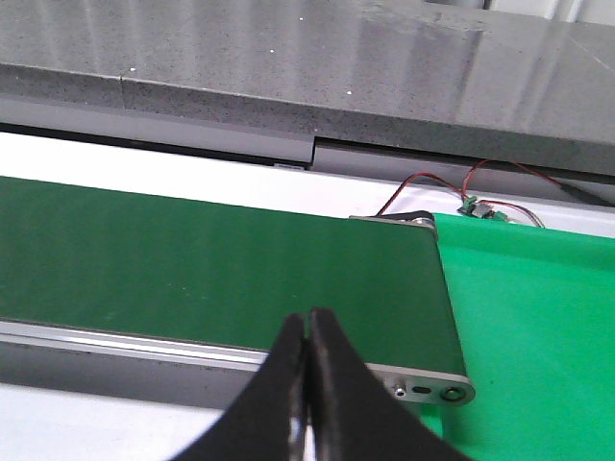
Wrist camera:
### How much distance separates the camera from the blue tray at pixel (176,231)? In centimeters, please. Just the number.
Blue tray not visible.

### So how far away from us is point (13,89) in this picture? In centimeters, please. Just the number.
55.5

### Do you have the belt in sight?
Yep.

